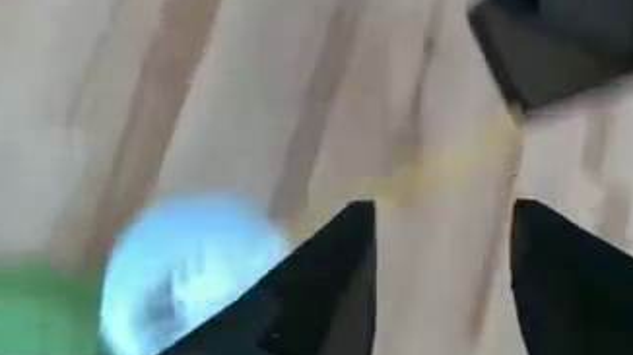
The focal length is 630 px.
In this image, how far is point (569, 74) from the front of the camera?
285 millimetres

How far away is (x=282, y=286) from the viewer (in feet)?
0.242

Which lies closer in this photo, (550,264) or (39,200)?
(550,264)

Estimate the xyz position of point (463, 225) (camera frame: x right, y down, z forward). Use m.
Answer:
(0.097, 0.031, 0.411)

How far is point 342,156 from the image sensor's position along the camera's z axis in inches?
16.00

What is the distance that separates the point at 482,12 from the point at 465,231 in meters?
0.155

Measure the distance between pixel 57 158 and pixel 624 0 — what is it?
316 millimetres

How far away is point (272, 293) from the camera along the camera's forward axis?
7.2 centimetres

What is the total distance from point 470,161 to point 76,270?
249mm

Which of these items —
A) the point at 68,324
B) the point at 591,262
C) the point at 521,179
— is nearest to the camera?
the point at 591,262

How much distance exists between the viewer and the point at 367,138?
410mm

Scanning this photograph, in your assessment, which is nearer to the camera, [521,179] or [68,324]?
[68,324]

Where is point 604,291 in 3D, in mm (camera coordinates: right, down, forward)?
(33, 13, 70)

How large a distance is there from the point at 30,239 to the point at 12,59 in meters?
0.107

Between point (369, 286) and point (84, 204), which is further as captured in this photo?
point (84, 204)

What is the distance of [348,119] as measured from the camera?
0.410 m

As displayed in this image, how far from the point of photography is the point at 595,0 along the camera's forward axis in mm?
252

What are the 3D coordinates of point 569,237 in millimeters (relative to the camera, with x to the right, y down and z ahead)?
(35, 8, 86)

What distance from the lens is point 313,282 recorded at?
0.244ft

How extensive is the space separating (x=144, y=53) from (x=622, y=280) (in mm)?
367

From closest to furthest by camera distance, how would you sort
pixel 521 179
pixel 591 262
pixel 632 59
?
pixel 591 262 → pixel 632 59 → pixel 521 179

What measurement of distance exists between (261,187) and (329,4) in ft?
0.427

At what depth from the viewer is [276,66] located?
40.8 centimetres
